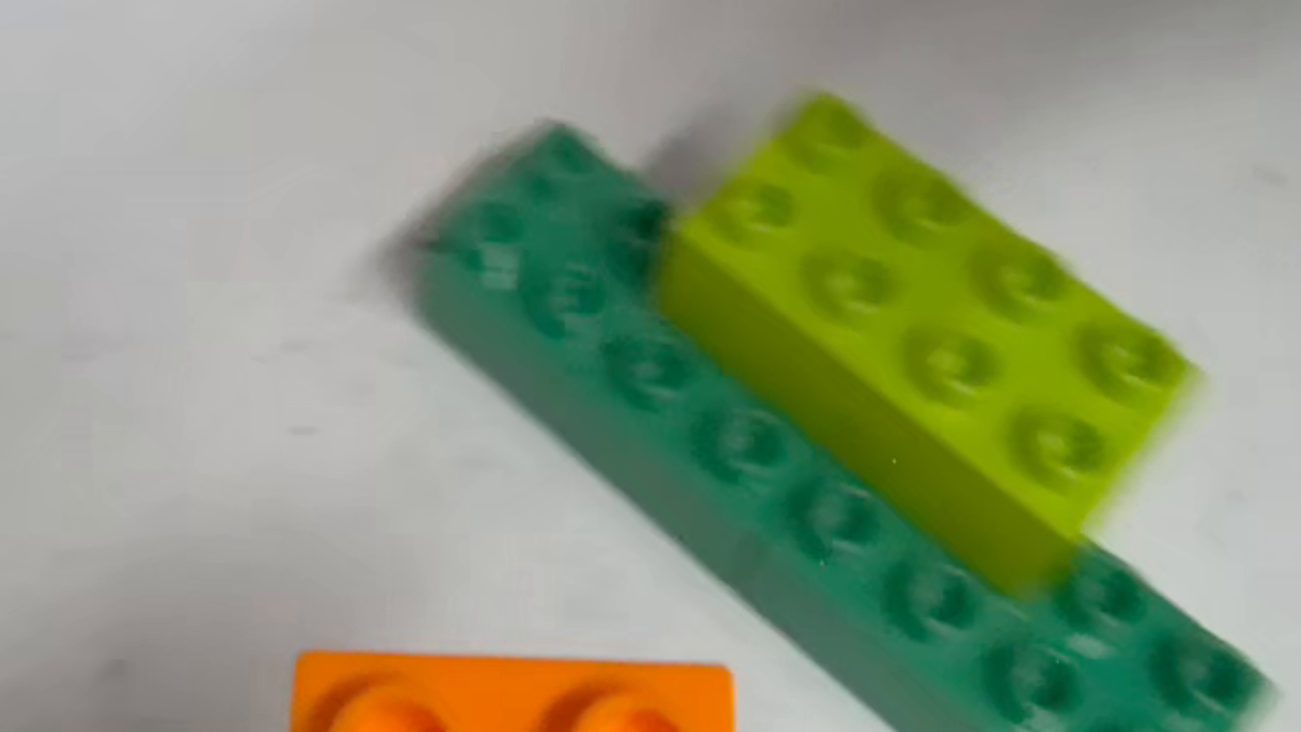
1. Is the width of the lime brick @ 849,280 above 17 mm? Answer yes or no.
yes
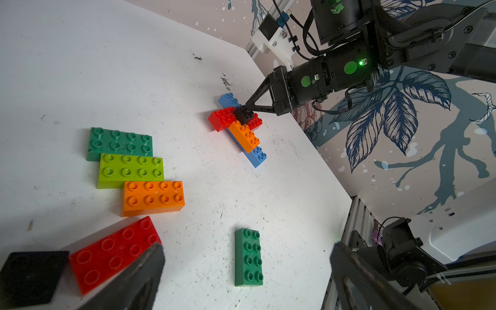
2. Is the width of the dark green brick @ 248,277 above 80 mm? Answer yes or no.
no
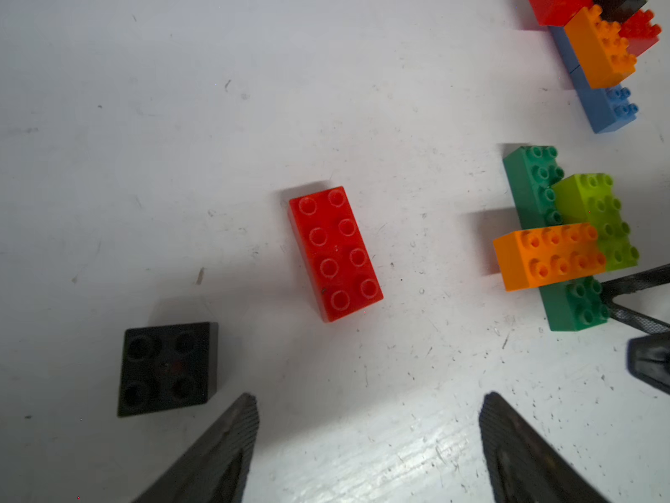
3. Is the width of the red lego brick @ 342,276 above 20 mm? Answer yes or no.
yes
